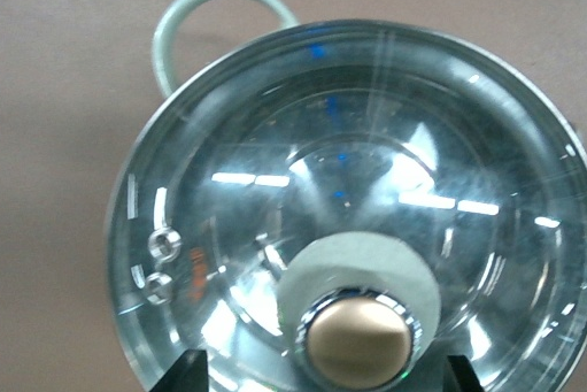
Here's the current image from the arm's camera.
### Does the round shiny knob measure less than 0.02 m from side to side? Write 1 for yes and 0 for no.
0

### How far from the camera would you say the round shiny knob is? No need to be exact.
Approximately 0.16 m

